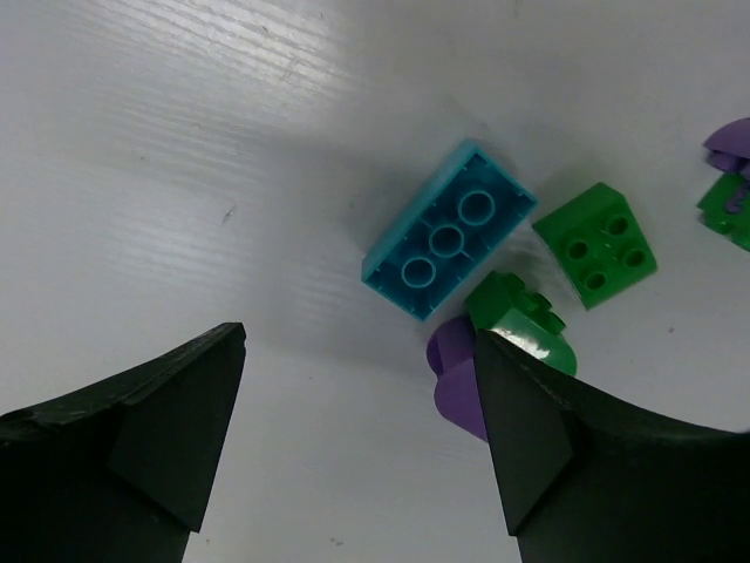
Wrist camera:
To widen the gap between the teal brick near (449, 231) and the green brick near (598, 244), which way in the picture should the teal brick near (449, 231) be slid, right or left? left
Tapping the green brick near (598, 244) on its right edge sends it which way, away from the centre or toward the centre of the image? toward the centre
